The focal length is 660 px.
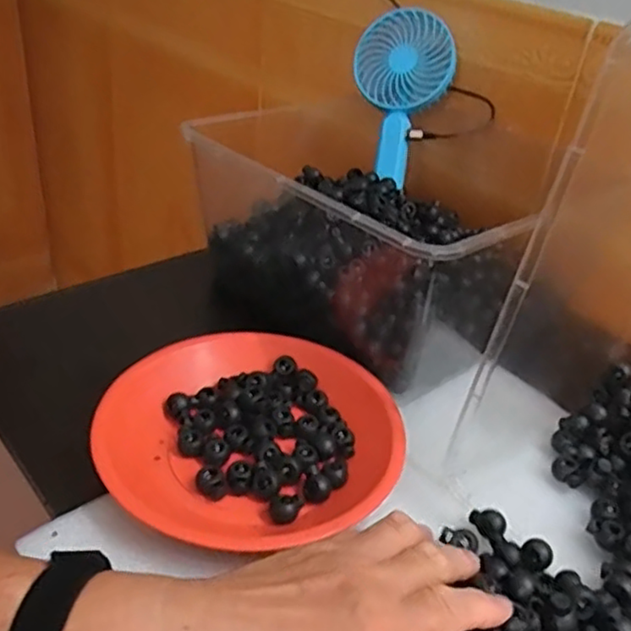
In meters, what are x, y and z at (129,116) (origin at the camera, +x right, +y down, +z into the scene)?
(-0.413, -0.443, 1.468)

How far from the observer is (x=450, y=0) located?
0.678 meters

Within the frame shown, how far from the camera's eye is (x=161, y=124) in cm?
143.0

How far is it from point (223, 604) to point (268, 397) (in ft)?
0.655

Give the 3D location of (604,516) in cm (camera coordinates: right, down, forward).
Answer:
(17.9, 12.4, 40.9)

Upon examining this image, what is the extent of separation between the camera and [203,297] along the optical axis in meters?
0.669

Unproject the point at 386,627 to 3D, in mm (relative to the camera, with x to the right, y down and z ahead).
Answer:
(30, 129, 273)

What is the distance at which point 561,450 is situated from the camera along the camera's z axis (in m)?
0.464

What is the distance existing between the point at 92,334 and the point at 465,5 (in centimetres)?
49.7

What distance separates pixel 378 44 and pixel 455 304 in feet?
1.013

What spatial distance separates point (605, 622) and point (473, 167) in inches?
22.32

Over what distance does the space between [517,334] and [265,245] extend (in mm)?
260

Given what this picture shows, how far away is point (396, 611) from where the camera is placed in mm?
280

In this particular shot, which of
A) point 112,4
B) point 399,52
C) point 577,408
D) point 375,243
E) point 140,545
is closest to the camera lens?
point 140,545

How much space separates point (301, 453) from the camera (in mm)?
429

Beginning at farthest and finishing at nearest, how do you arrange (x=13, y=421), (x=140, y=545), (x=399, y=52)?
1. (x=399, y=52)
2. (x=13, y=421)
3. (x=140, y=545)

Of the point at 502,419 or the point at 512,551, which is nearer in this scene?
the point at 512,551

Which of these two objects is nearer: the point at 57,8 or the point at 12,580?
the point at 12,580

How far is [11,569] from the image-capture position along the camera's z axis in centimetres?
27.6

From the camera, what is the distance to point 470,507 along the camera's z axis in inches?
16.34

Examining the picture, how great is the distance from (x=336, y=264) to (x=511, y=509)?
0.219 m

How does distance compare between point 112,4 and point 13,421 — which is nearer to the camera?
point 13,421

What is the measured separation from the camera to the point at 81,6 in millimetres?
1321
